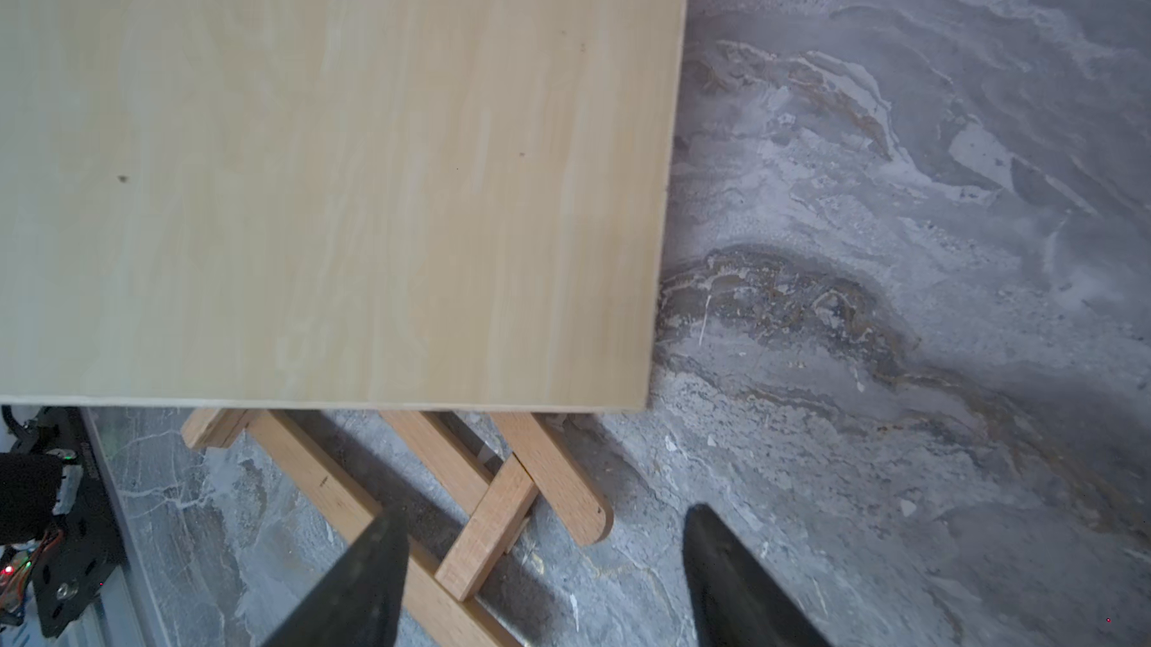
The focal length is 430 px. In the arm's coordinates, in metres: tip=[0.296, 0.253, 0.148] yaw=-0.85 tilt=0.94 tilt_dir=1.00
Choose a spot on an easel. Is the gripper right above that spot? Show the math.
Easel: at (489, 524)
Where the gripper would land: (643, 512)
Offset right in the picture ≈ -0.068 m
Offset up in the picture ≈ -0.006 m
Picture right, in the arm's axes = (cos(yaw), sin(yaw)) = (cos(-0.85), sin(-0.85)) = (0.660, -0.751)
Picture up, in the arm's axes = (-sin(yaw), cos(yaw)) = (0.751, 0.660)
Move = offset right × picture right + offset up × picture up = -0.068 × (0.660, -0.751) + (-0.006) × (0.751, 0.660) = (-0.049, 0.047) m
Target = tip + move = (0.296, 0.253) + (-0.049, 0.047) = (0.247, 0.300) m
Distance to move = √((-0.049)² + 0.047²) = 0.068 m
Lined up (within 0.02 m)? 0.068 ≥ 0.02, so no
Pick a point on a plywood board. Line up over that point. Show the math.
Plywood board: at (316, 153)
Where the gripper would land: (643, 512)
Offset right in the picture ≈ -0.089 m
Offset up in the picture ≈ 0.114 m
Picture right, in the arm's axes = (cos(yaw), sin(yaw)) = (cos(-0.85), sin(-0.85)) = (0.660, -0.751)
Picture up, in the arm's axes = (-sin(yaw), cos(yaw)) = (0.751, 0.660)
Move = offset right × picture right + offset up × picture up = -0.089 × (0.660, -0.751) + 0.114 × (0.751, 0.660) = (0.027, 0.142) m
Target = tip + move = (0.296, 0.253) + (0.027, 0.142) = (0.323, 0.395) m
Distance to move = √(0.027² + 0.142²) = 0.145 m
Lined up before the move (within 0.02 m)? 0.145 ≥ 0.02, so no
